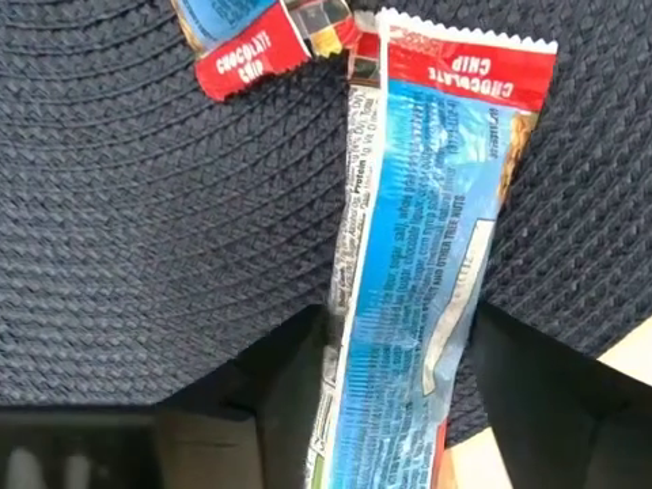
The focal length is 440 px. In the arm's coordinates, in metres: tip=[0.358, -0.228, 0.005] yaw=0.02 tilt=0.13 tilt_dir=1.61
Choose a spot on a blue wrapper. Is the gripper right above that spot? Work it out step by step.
Blue wrapper: pixel (419, 258)
Spot straight below the gripper: (401, 326)
Offset right in the image ~ 0.002 m
Offset up in the image ~ 0.021 m
Image right, in the arm's axes = (cos(yaw), sin(yaw)) = (cos(0.02), sin(0.02)) = (1.000, 0.020)
Image up, in the arm's axes = (-sin(yaw), cos(yaw)) = (-0.020, 1.000)
Move = offset right * image right + offset up * image up = 0.002 * (1.000, 0.020) + 0.021 * (-0.020, 1.000) = (0.002, 0.021) m
New position = tip + move = (0.358, -0.228) + (0.002, 0.021) = (0.360, -0.207) m
Length of the move = sqrt(0.002**2 + 0.021**2) = 0.021 m
Lined up (within 0.02 m)? 0.021 >= 0.02, so no
